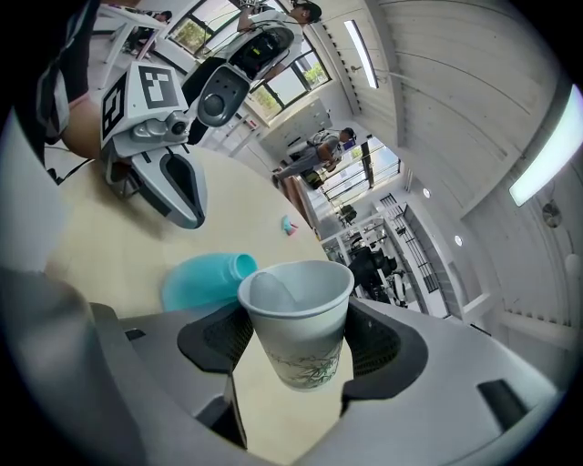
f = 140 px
the spot at x=405, y=259 depth from viewpoint: 162.0 centimeters.
the spot at x=224, y=247 depth from viewpoint: 23.6 centimeters.
the spot at x=275, y=225 depth from viewpoint: 44.0 centimeters.
the spot at x=210, y=241 depth from viewpoint: 21.4 centimeters.
